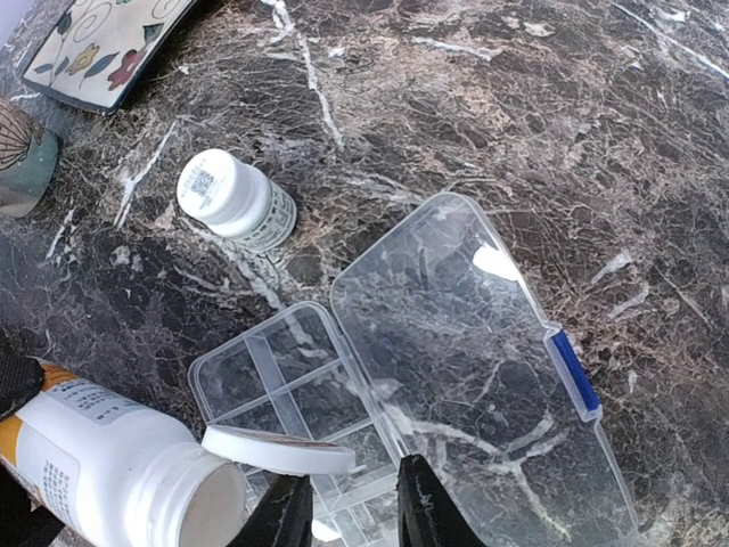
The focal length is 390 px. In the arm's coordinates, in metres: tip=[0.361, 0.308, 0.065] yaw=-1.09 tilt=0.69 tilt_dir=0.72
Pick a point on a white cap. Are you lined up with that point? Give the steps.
White cap: pixel (281, 455)
Spot straight below the gripper: (381, 435)
Gap right in the image ≈ -0.014 m
Gap up in the image ≈ 0.007 m (measured in the arm's xy plane; from this camera angle, the point appears below the landing spot)
Image right, in the arm's axes = (cos(yaw), sin(yaw)) = (cos(-1.09), sin(-1.09)) = (0.462, -0.887)
Image up, in the arm's axes = (-sin(yaw), cos(yaw)) = (0.887, 0.462)
Move = gap right * image right + gap up * image up = -0.014 * (0.462, -0.887) + 0.007 * (0.887, 0.462) = (0.000, 0.016) m
Target = tip + move = (0.361, 0.308) + (0.000, 0.016) = (0.361, 0.324) m
Distance to move = sqrt(0.000^2 + 0.016^2) = 0.016 m
Lined up (within 0.02 m)? 0.016 < 0.02, so yes
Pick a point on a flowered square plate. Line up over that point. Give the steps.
Flowered square plate: pixel (103, 42)
Spot straight below the gripper: (381, 435)
Gap right in the image ≈ -0.210 m
Gap up in the image ≈ 0.262 m
Image right, in the arm's axes = (cos(yaw), sin(yaw)) = (cos(-1.09), sin(-1.09)) = (0.462, -0.887)
Image up, in the arm's axes = (-sin(yaw), cos(yaw)) = (0.887, 0.462)
Move = gap right * image right + gap up * image up = -0.210 * (0.462, -0.887) + 0.262 * (0.887, 0.462) = (0.135, 0.307) m
Target = tip + move = (0.361, 0.308) + (0.135, 0.307) = (0.496, 0.615) m
Distance to move = sqrt(0.135^2 + 0.307^2) = 0.335 m
Lined up to begin with (within 0.02 m)? 0.335 >= 0.02, so no
